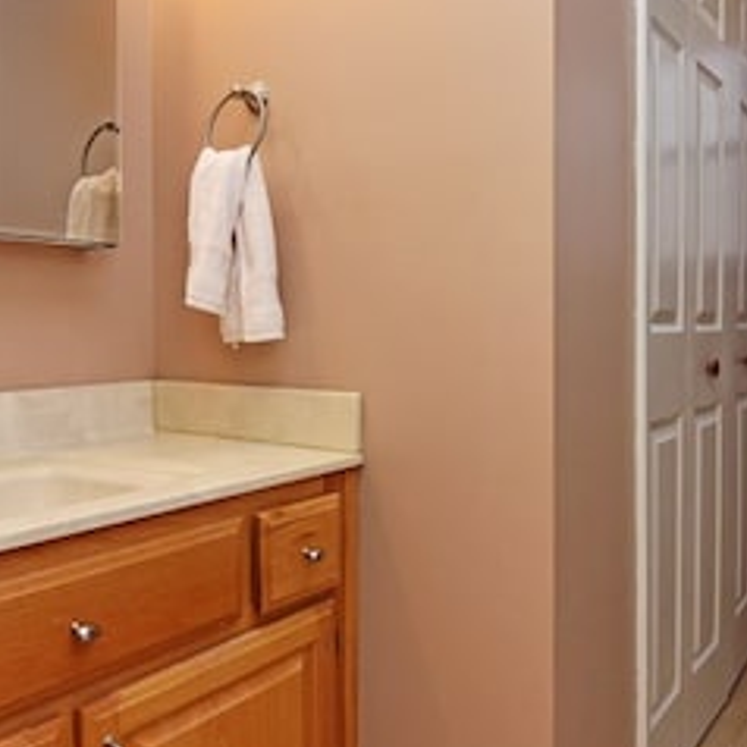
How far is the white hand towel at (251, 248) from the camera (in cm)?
150.1
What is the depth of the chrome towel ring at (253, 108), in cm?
155.6
